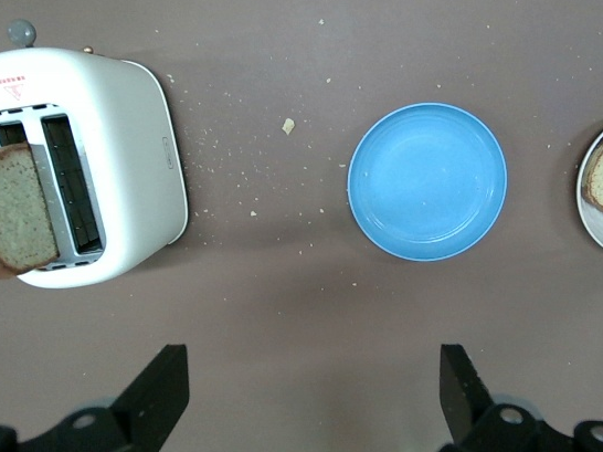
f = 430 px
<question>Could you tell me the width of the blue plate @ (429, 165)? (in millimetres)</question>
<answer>About 198 millimetres.</answer>
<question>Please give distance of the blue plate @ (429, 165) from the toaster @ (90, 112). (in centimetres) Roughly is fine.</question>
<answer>~38 centimetres</answer>
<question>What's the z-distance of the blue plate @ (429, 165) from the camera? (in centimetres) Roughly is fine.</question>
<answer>Maybe 55 centimetres.</answer>
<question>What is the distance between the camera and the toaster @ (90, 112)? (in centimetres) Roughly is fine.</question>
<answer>Roughly 38 centimetres.</answer>
